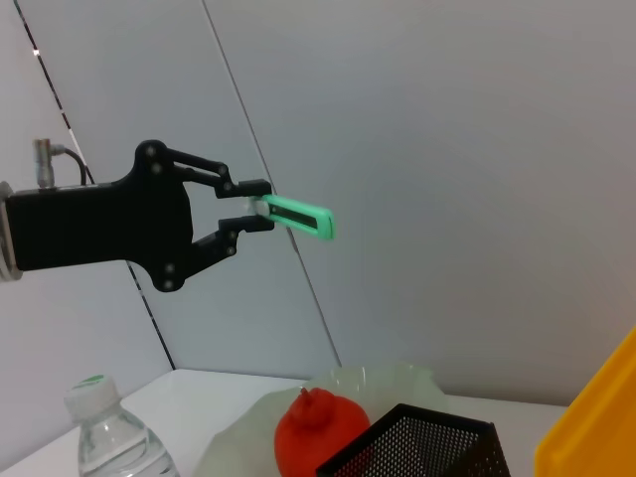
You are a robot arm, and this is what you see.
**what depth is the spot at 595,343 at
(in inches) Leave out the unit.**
18.7

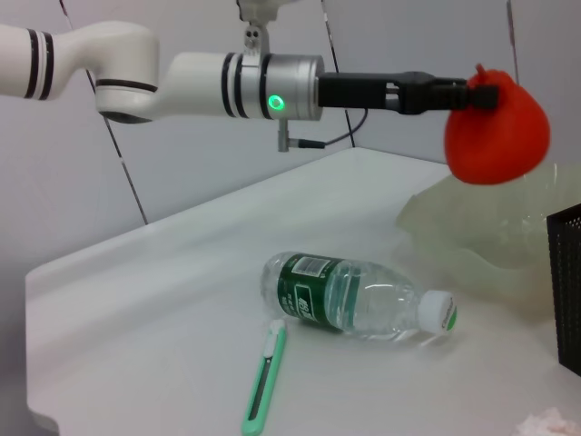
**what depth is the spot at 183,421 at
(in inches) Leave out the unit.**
16.7

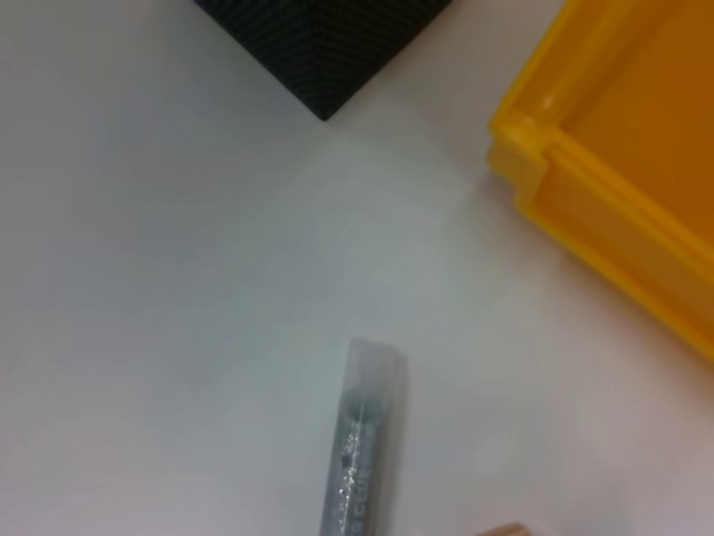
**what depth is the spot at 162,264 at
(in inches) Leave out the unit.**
8.3

